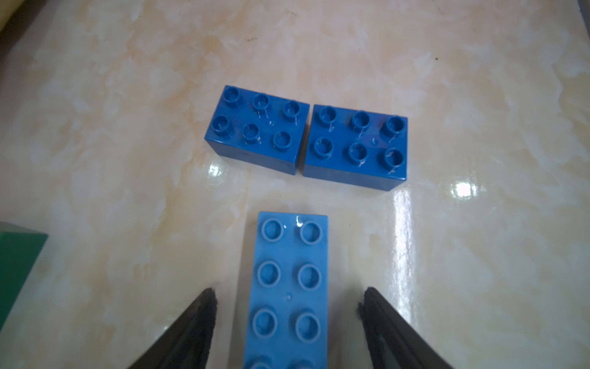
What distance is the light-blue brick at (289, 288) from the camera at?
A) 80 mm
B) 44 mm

A)

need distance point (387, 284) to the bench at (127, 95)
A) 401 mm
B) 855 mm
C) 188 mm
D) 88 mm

C)

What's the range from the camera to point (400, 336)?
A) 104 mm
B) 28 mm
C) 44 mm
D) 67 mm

D)

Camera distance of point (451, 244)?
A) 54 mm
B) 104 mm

B)

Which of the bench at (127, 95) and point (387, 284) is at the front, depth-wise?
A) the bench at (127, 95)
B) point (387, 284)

B)

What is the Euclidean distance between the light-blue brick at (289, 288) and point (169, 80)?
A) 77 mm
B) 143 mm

B)

